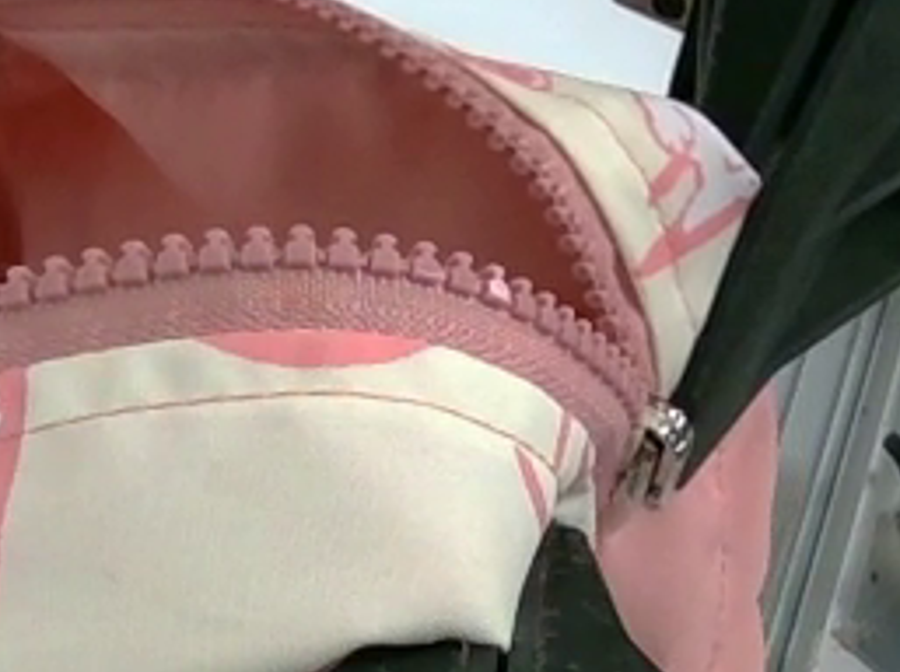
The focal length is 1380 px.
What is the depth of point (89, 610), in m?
0.10
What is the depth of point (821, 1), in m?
0.18
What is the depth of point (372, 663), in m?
0.10
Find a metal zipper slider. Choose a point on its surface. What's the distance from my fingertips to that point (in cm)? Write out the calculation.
Where the fingertips would meet: at (525, 551), depth ≈ 14.9 cm
Metal zipper slider: at (663, 432), depth ≈ 16.4 cm
Forward = object depth - fingertip depth = 16.4 - 14.9 = 1.5 cm
Right of the fingertips ≈ 1.6 cm
Down from the fingertips ≈ -1.2 cm
Total distance = sqrt(forward^2 + right^2 + down^2) = sqrt(1.5^2 + 1.6^2 + (-1.2)^2) = 2.5 cm
